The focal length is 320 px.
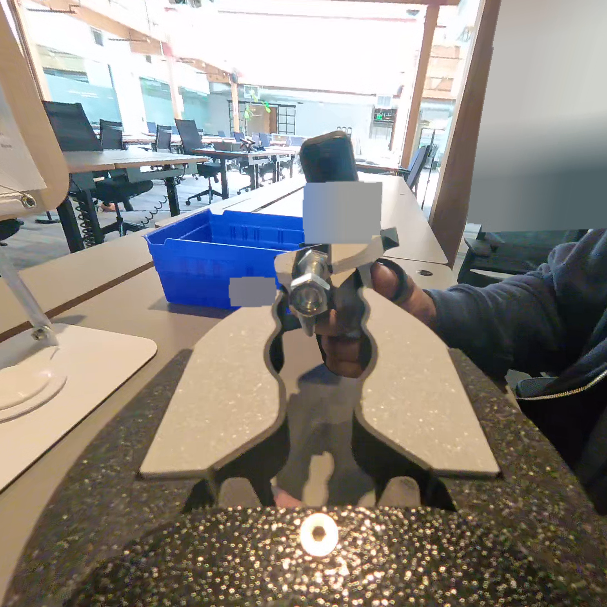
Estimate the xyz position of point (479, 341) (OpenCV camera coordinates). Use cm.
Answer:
(19.0, 4.1, 32.5)

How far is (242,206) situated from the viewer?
1158 millimetres

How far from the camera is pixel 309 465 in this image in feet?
0.825

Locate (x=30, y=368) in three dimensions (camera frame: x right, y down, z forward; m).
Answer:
(-0.272, 0.067, 0.333)

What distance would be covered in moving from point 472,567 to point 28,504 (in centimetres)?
29.4

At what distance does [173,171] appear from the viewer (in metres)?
2.817

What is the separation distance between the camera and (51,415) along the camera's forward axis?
288mm

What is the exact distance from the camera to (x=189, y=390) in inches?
3.13

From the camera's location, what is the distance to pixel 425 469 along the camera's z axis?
0.059m

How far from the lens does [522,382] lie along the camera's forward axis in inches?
13.56

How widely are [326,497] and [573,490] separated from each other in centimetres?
20.9

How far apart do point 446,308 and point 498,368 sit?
0.377 feet

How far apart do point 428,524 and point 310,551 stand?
0.062ft

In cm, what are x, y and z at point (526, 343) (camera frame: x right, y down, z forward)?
(24.7, 4.5, 33.1)

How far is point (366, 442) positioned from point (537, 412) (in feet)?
1.104

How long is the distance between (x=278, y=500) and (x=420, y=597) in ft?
0.710

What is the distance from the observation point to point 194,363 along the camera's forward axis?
0.088 meters

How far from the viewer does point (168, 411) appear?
7.4 centimetres
